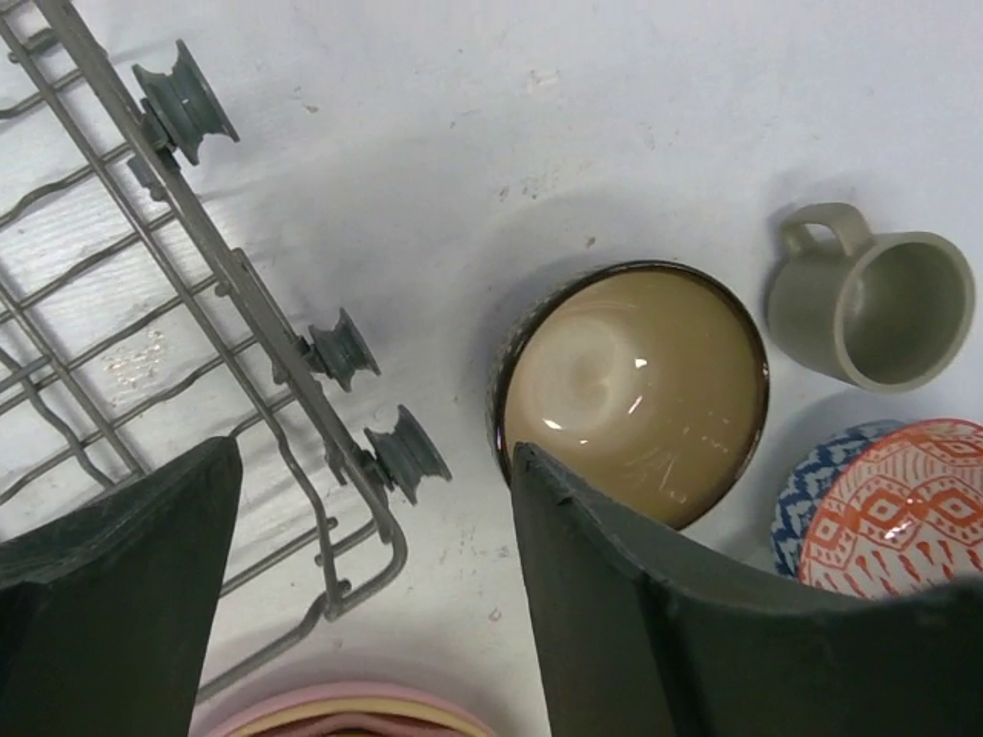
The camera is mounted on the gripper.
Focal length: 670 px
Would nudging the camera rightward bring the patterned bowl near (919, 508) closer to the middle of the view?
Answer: yes
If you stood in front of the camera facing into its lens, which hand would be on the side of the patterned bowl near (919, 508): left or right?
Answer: left
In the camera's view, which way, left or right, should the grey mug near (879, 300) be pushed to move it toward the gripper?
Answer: left
